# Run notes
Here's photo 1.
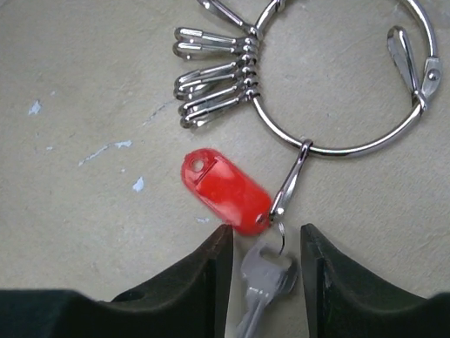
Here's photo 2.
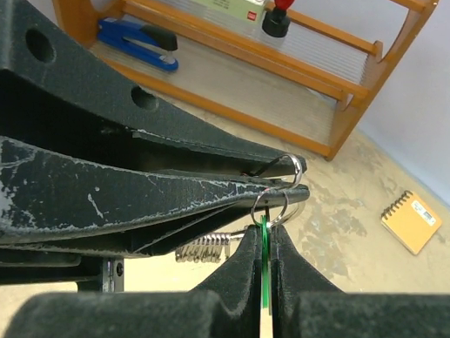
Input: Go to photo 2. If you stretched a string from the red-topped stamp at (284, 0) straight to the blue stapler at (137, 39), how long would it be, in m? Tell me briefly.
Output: My estimate is 0.284 meters.
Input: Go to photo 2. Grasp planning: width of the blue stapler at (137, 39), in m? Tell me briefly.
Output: That'd be about 0.063 meters.
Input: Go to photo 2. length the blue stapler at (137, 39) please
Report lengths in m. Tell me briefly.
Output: 0.141 meters.
